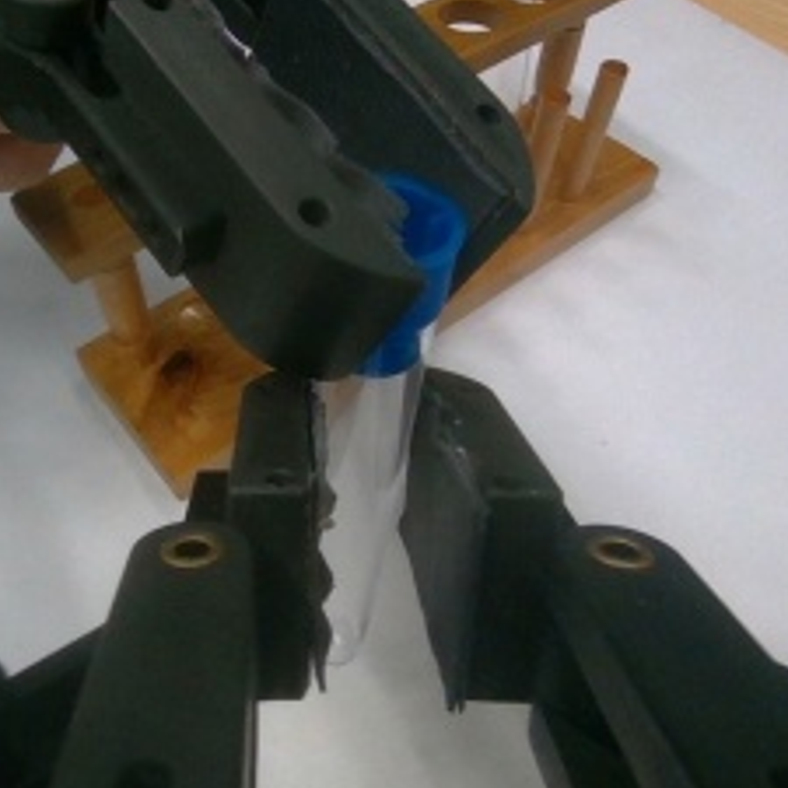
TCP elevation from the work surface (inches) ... 5
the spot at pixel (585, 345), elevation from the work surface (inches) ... 0
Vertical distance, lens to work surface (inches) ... 9
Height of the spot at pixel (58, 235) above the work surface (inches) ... 3
